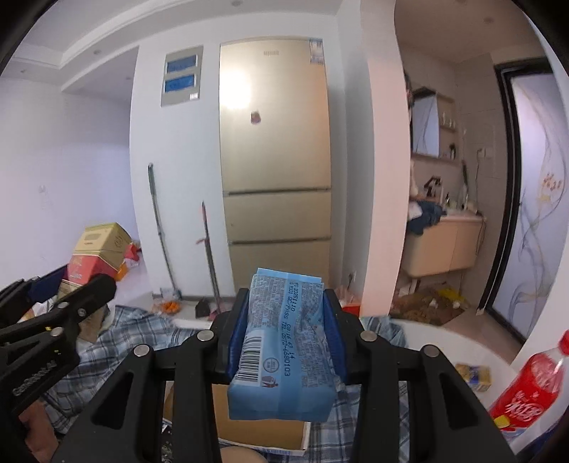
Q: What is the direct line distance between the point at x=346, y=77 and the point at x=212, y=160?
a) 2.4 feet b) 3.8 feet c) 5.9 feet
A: b
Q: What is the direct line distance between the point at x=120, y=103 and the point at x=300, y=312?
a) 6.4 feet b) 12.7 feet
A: b
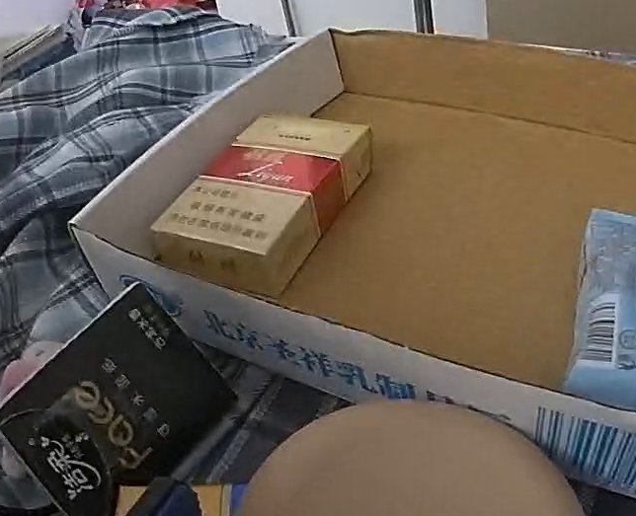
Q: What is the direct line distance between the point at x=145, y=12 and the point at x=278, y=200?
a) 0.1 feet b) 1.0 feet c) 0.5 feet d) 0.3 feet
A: b
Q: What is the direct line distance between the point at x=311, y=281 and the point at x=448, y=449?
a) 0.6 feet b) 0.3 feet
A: b
